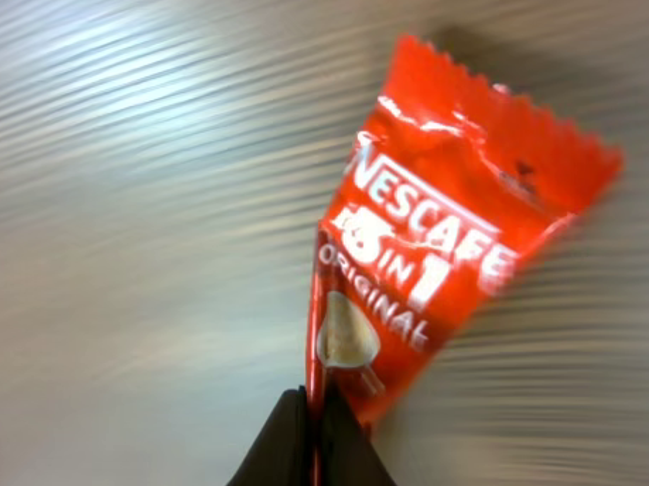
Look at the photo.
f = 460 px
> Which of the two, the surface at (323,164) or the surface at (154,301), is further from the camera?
surface at (154,301)
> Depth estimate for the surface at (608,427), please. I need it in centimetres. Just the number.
9.2
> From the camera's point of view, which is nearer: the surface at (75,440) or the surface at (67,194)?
surface at (67,194)
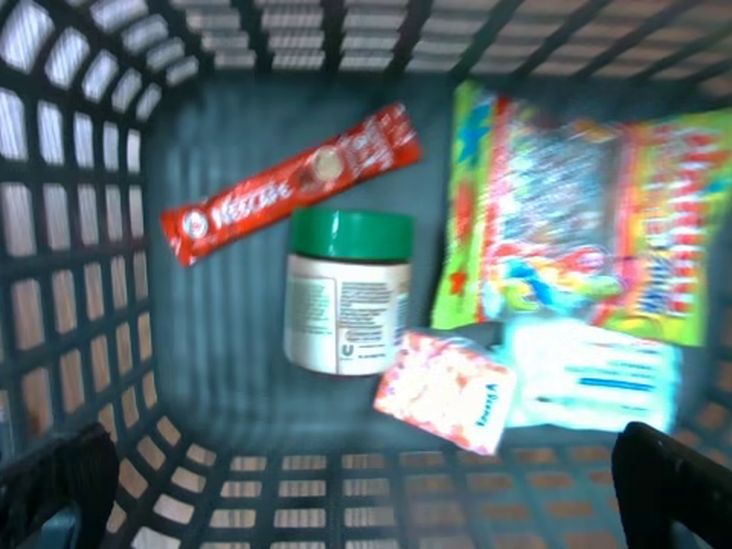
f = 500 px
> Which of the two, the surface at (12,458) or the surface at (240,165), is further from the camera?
surface at (240,165)
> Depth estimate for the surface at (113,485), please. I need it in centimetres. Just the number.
9.5
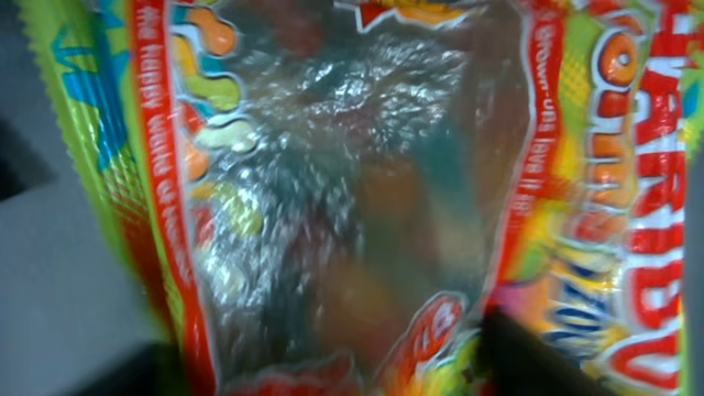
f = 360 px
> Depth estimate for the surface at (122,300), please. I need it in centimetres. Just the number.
9.5
